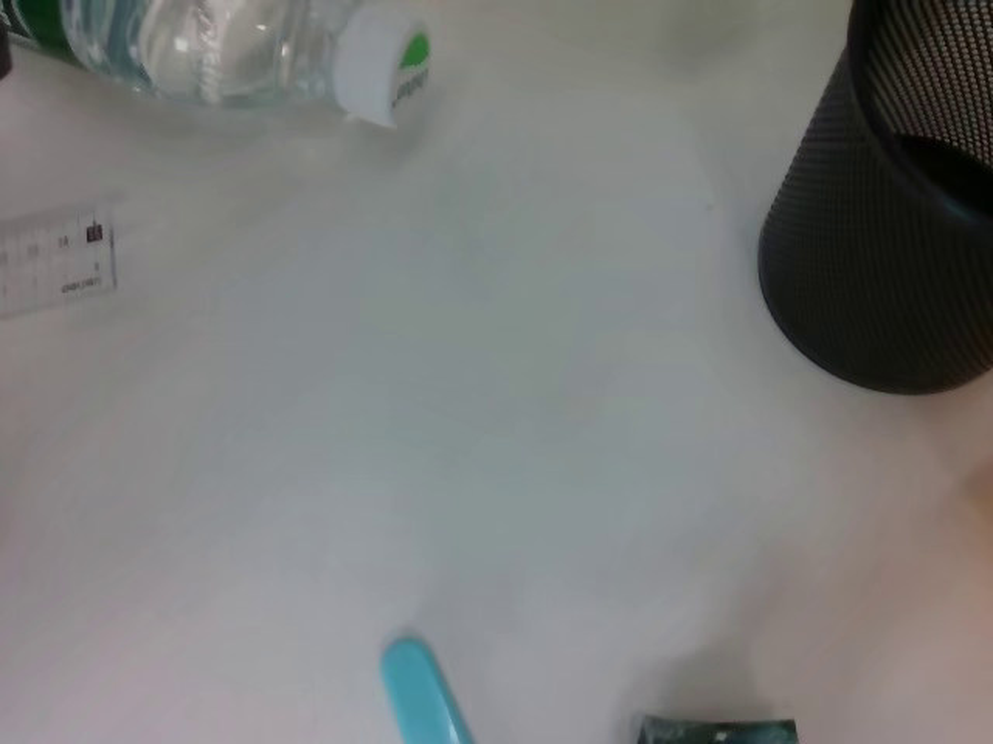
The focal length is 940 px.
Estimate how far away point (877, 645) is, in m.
0.248
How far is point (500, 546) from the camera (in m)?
0.261
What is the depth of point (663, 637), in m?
0.252
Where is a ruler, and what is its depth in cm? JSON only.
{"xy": [56, 251], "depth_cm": 29.6}
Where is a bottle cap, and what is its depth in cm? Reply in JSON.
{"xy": [380, 62], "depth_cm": 25.9}
